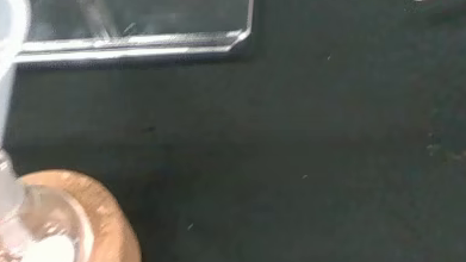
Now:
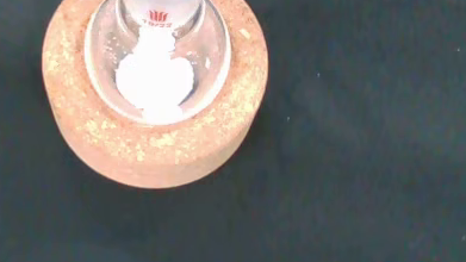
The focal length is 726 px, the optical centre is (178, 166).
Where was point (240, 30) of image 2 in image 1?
[98, 208]
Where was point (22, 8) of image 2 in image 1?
out of view
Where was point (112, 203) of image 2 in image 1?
out of view
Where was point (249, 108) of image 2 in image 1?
out of view
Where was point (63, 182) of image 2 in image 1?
out of view
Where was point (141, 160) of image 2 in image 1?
out of view
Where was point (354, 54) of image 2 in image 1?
[217, 201]
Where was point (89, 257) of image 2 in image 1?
out of view
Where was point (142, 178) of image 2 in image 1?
out of view
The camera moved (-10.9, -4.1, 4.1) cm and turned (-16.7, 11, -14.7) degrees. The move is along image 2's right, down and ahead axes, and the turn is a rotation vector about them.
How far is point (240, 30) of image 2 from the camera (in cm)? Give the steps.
Match in image 1: (98, 208)
Lens distortion: small
With the camera's turn undone = (98, 208) rotated by (16.7, -11, 14.7) degrees = (-33, -51)
Disparity in x = -33 − 240 = -273 px
Pixels from centre = -33 − 178 = -211 px
Depth = (focal length × move right − pixels from centre × move ahead) / disparity = (726 × (-10.9) − (-211) × 4.1) / (-273) = (-7913.4 − (-865.1)) / (-273) = -7048.3 / (-273) = 25.8 cm
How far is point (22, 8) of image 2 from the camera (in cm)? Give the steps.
Match in image 1: out of view, so can't triangulate
Estimated depth ≈ 28.8 cm
